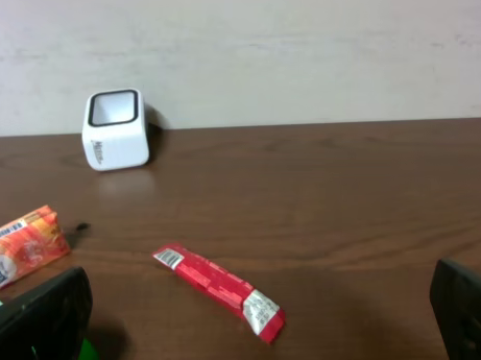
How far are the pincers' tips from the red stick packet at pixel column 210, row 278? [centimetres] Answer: 20.8 cm in a straight line.
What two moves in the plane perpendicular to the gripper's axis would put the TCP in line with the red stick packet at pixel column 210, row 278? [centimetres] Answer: Shift 3.9 cm left and 13.4 cm down.
